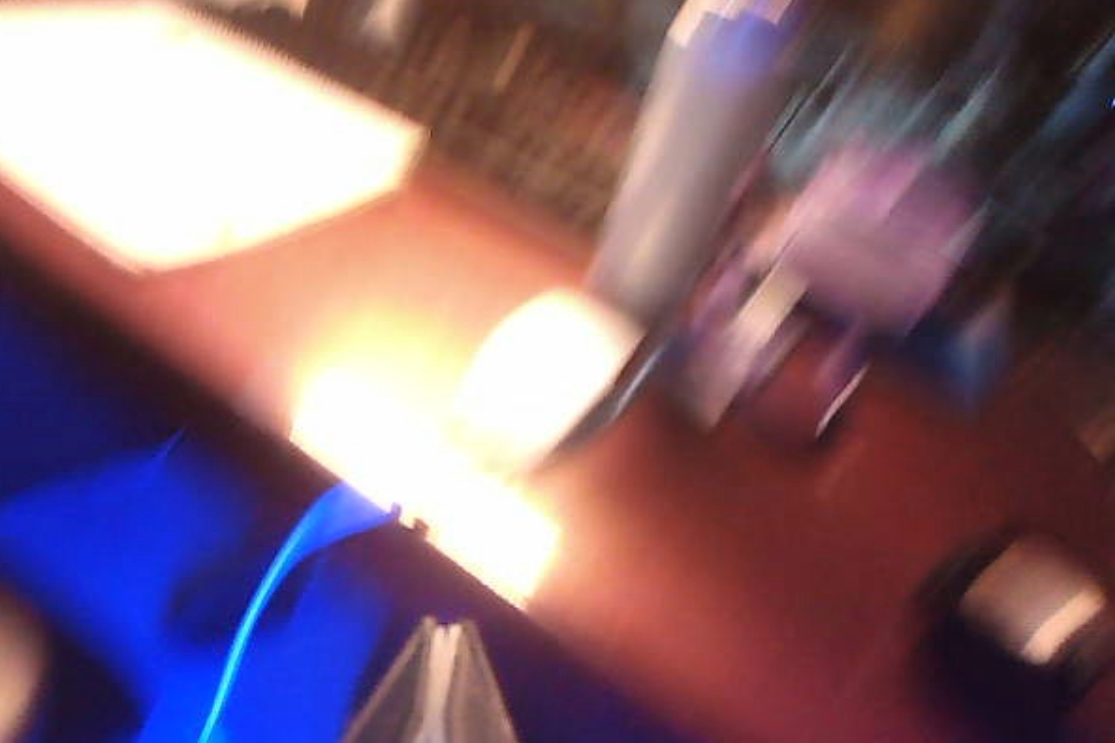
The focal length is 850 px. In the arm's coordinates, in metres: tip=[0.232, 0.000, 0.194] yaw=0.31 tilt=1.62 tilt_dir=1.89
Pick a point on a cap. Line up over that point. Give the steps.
Cap: at (1023, 621)
Going straight down, the gripper lands: below the image
Gap right in the image ~ 0.233 m
Gap up in the image ~ 0.171 m
Image right, in the arm's axes = (cos(yaw), sin(yaw)) = (cos(0.31), sin(0.31)) = (0.952, 0.305)
Image up, in the arm's axes = (-sin(yaw), cos(yaw)) = (-0.305, 0.952)
Move = gap right * image right + gap up * image up = 0.233 * (0.952, 0.305) + 0.171 * (-0.305, 0.952) = (0.170, 0.234) m
New position = tip + move = (0.232, 0.000) + (0.170, 0.234) = (0.402, 0.234) m
Distance to move = sqrt(0.170**2 + 0.234**2) = 0.289 m
Already lined up (within 0.02 m)? 0.289 >= 0.02, so no
